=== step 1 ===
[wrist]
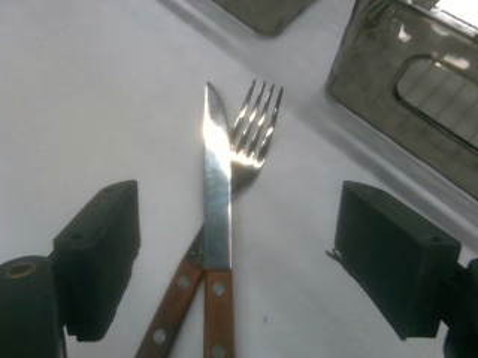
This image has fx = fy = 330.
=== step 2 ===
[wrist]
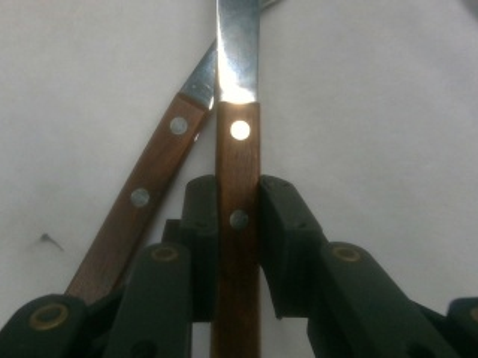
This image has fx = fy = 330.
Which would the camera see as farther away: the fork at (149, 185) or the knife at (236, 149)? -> fork
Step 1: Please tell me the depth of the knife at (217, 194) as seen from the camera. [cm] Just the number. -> 17.4
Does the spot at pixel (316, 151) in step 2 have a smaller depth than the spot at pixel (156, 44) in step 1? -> Yes.
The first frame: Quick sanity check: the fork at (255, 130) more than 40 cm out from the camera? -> No.
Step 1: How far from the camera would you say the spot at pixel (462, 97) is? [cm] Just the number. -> 19.8
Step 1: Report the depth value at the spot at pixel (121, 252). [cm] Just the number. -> 8.0
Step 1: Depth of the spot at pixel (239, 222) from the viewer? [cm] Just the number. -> 17.7
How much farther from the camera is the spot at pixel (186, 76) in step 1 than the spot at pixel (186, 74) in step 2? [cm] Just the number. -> 8.9
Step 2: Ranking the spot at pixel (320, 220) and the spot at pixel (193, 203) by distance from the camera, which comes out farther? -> spot at pixel (320, 220)
